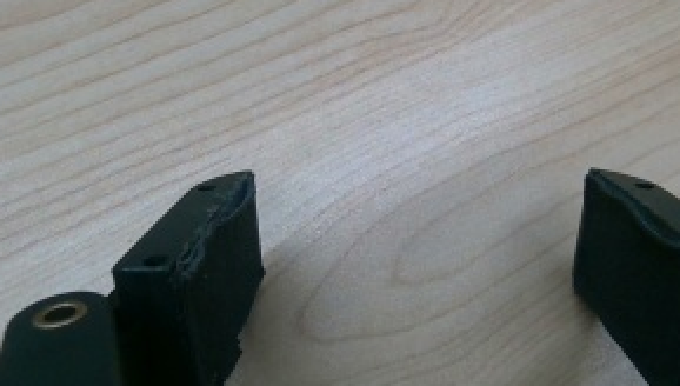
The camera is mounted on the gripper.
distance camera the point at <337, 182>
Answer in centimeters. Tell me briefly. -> Along the camera's viewing axis, the point at <337, 182> is 11.6 centimeters out.
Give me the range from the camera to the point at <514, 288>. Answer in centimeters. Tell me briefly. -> The z-distance from the camera to the point at <514, 288> is 10.1 centimeters.
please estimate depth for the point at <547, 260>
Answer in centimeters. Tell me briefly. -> From the viewpoint of this photo, the point at <547, 260> is 10.3 centimeters away.
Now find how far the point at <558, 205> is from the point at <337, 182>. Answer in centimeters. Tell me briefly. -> The distance of the point at <337, 182> from the point at <558, 205> is about 4.9 centimeters.
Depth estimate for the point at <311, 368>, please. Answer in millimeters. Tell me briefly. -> The distance between the lens and the point at <311, 368> is 96 millimeters.
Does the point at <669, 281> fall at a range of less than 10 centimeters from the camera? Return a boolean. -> true
